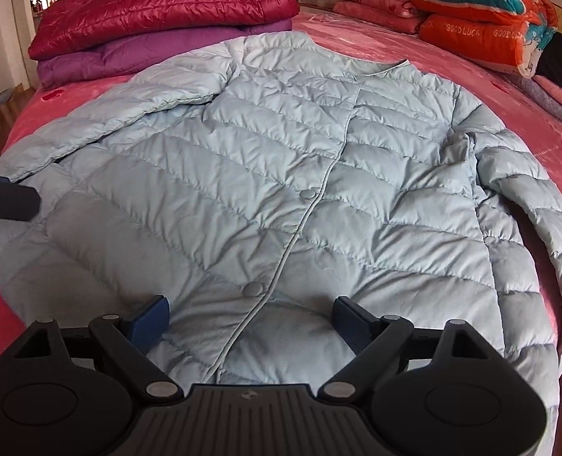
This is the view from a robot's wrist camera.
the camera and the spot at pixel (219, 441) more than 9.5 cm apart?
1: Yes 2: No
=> 2
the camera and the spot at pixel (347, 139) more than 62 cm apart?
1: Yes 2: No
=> 2
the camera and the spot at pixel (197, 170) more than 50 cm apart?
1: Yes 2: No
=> 2
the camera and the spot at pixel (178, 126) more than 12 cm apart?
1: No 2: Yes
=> 2
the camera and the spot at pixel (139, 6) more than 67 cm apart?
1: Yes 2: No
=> 2
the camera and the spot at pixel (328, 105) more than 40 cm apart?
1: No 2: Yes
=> 1
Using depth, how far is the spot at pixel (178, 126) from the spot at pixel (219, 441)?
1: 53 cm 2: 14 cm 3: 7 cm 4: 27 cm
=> 4
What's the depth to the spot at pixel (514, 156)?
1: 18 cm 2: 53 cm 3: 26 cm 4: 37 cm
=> 3
